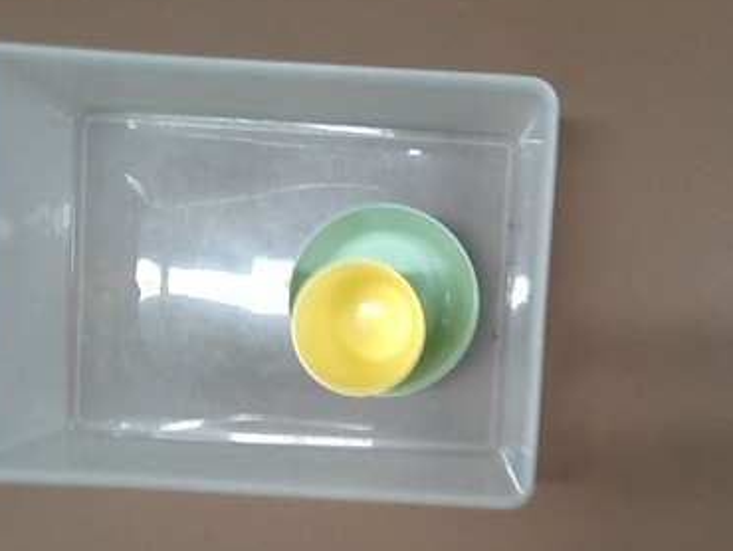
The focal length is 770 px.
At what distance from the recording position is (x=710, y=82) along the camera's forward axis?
0.514m

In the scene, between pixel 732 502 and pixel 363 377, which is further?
pixel 732 502

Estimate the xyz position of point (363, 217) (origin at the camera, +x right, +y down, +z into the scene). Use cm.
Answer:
(-0.1, -3.7, 51.9)

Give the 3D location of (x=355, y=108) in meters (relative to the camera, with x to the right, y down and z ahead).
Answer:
(-0.005, -0.104, 0.500)

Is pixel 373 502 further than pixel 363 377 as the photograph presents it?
Yes

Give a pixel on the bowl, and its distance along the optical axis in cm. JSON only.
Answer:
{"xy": [442, 290], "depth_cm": 50.9}

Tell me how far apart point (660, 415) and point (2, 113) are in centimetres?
45.2

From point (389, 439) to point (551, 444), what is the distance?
113 mm

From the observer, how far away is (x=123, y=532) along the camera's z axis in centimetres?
54.3

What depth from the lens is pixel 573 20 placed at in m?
0.525

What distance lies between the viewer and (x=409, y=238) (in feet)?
1.719

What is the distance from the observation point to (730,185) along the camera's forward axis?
51.0 centimetres

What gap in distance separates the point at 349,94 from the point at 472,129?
0.308 ft

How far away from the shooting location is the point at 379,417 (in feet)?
1.737

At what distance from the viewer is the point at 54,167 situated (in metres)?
0.531

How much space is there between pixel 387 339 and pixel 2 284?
229 millimetres

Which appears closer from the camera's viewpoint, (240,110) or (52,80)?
(52,80)

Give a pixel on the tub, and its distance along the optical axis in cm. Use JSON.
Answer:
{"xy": [18, 272], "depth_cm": 49.6}

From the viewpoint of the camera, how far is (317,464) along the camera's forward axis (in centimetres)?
48.5
